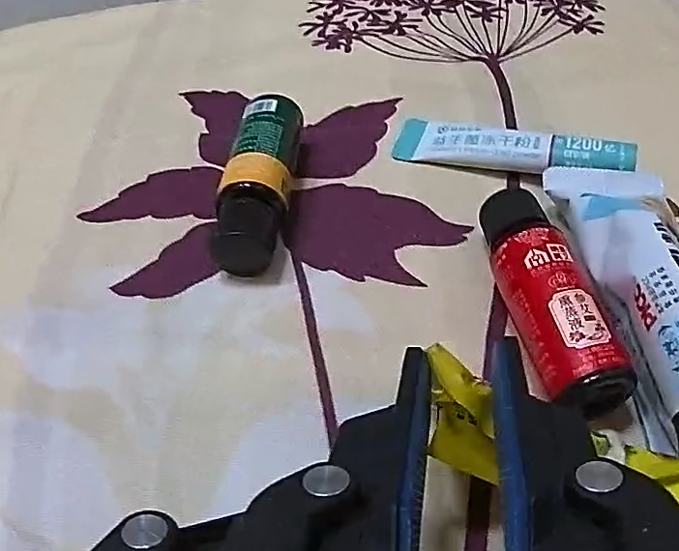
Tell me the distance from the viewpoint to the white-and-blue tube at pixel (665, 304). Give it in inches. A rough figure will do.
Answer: 5 inches
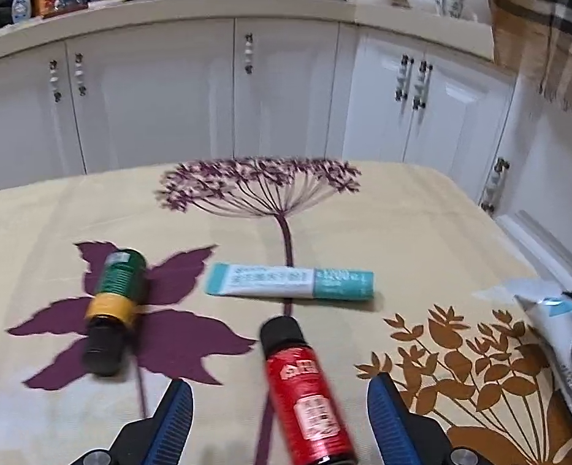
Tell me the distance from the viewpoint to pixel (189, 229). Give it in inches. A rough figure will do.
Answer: 10 inches
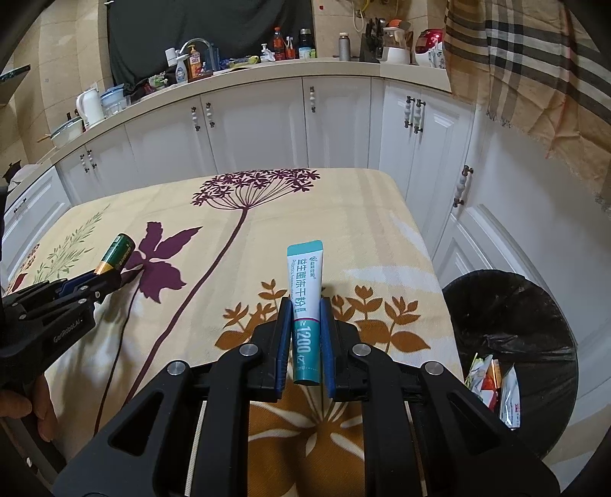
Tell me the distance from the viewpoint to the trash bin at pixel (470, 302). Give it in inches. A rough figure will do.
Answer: 10 inches
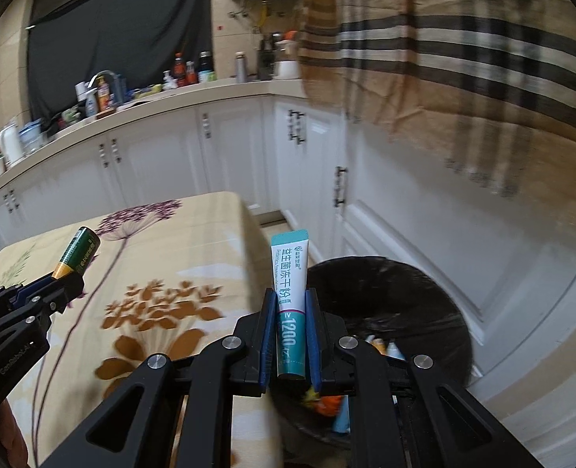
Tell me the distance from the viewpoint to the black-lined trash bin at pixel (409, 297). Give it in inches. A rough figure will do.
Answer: 13 inches
